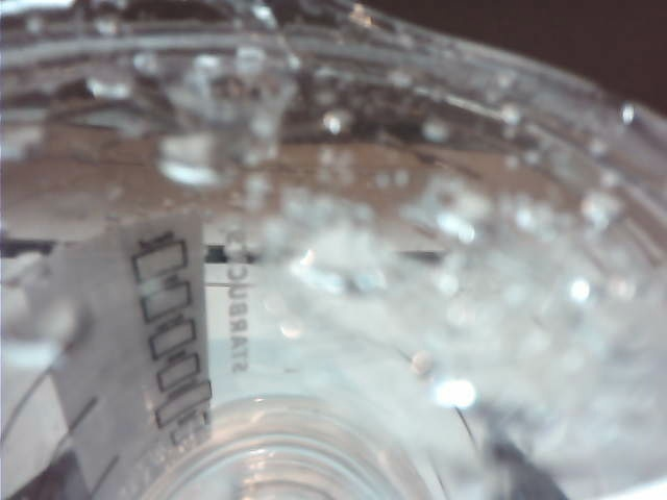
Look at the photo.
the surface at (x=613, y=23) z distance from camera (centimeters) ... 30.5
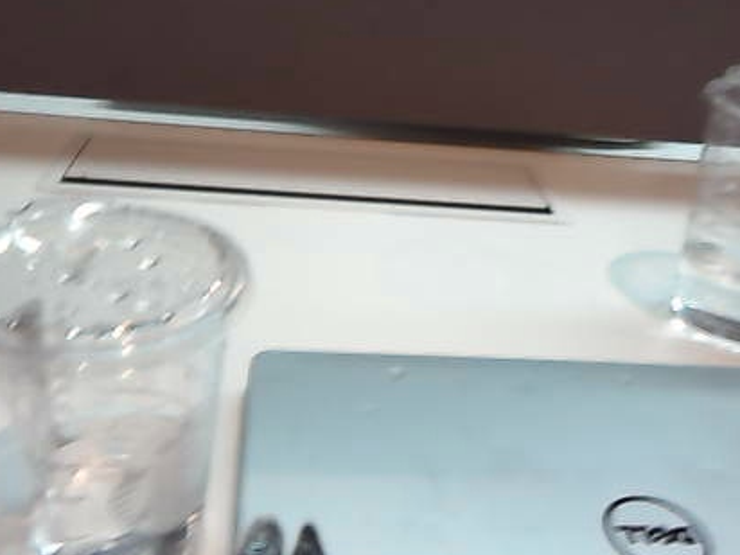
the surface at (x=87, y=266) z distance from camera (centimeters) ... 26.2
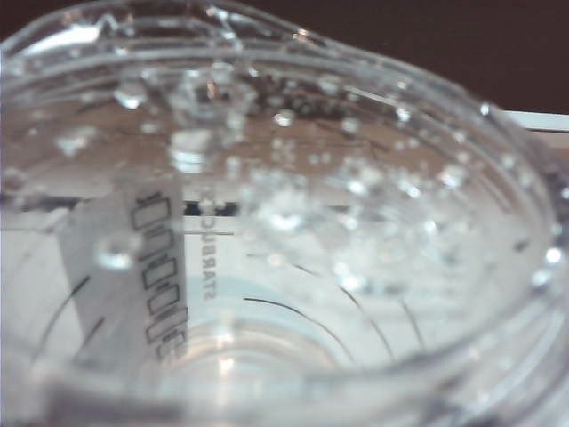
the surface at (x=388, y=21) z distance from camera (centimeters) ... 30.5
